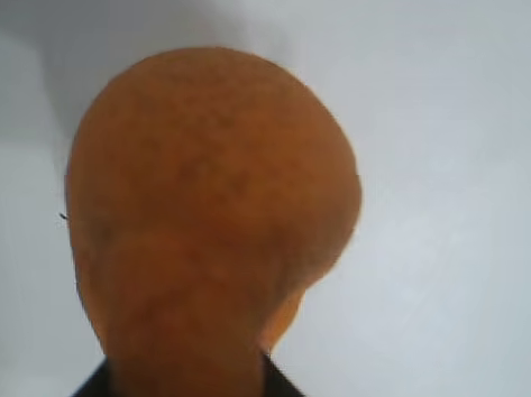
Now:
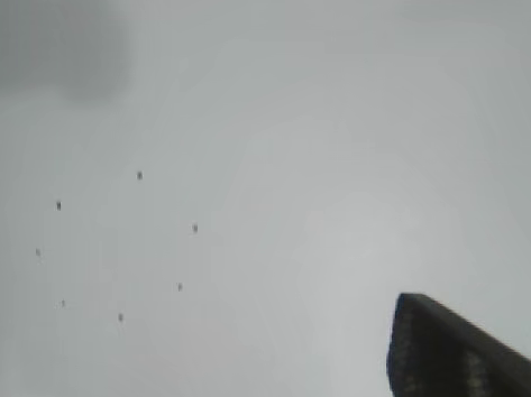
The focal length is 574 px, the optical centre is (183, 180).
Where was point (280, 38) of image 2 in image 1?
out of view
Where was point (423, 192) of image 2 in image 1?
out of view
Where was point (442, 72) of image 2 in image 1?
out of view
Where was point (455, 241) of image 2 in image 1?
out of view
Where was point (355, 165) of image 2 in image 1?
out of view
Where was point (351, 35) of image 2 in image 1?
out of view
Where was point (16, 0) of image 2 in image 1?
out of view
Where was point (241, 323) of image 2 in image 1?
[370, 381]
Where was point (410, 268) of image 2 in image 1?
out of view
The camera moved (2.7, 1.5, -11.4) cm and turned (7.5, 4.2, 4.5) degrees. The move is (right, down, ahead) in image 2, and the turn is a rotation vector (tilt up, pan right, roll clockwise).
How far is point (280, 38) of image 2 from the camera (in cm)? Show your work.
In image 1: out of view, so can't triangulate
Depth ≈ 29.9 cm
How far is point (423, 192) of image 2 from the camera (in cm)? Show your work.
In image 1: out of view, so can't triangulate
Depth ≈ 30.9 cm
